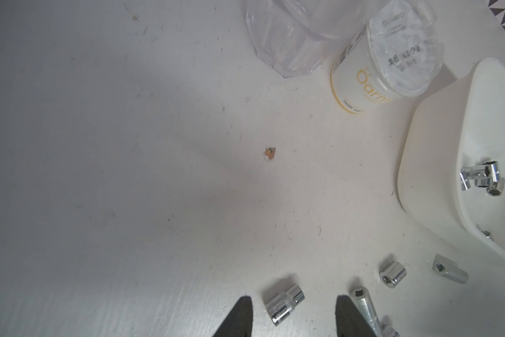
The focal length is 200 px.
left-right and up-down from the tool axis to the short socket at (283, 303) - right by 2 mm, down by 69 mm
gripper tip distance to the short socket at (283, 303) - 82 mm
